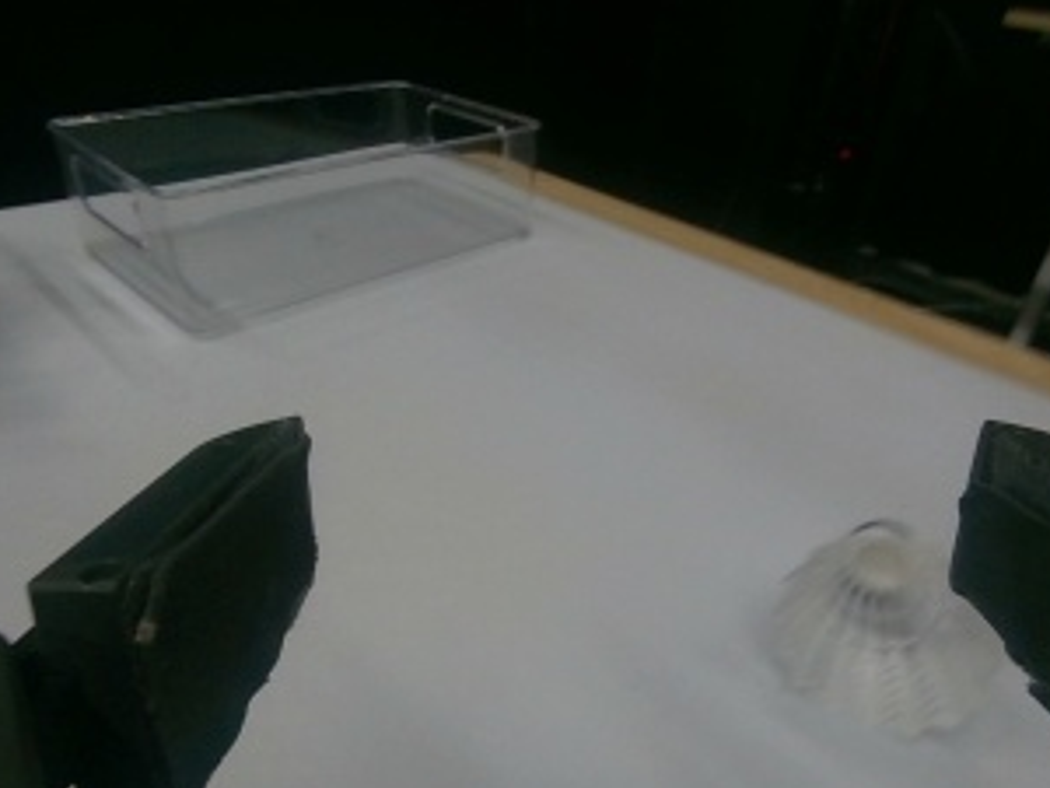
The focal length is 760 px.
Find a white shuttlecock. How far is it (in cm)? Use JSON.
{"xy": [887, 649], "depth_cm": 25.5}
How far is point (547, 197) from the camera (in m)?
0.609
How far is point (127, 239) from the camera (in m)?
0.404
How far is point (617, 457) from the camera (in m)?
0.337
